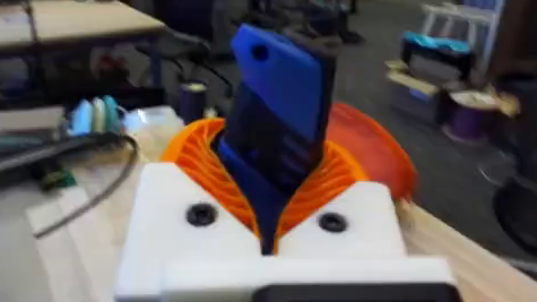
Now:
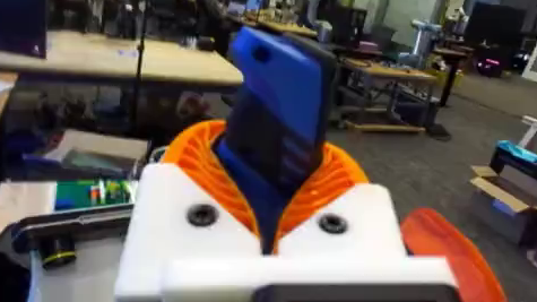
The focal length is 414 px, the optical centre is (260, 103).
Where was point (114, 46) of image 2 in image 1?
[0, 15]
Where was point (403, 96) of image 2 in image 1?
[314, 10]
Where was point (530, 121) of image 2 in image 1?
[429, 10]
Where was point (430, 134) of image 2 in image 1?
[345, 41]
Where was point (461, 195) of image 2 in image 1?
[382, 91]
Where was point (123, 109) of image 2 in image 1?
[33, 81]
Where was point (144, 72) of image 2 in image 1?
[42, 37]
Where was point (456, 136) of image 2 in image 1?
[368, 38]
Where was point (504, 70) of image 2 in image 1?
out of view
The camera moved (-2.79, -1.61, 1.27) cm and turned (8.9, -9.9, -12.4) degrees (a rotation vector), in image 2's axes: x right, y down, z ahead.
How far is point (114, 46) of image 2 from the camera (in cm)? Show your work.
Match in image 1: (0, 15)
Lens distortion: small
Corrected for the turn = (0, 15) rotated by (-8.9, 9.9, 12.4) degrees = (111, 44)
Shift in x = 111 − 114 = -3 px, too small to triangulate
Depth ≈ 245.6 cm
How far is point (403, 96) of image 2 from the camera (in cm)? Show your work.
Match in image 1: (314, 10)
Lens distortion: small
Corrected for the turn = (314, 10) rotated by (-8.9, 9.9, 12.4) degrees = (399, 95)
Shift in x = 399 − 403 = -4 px, too small to triangulate
Depth ≈ 457.8 cm
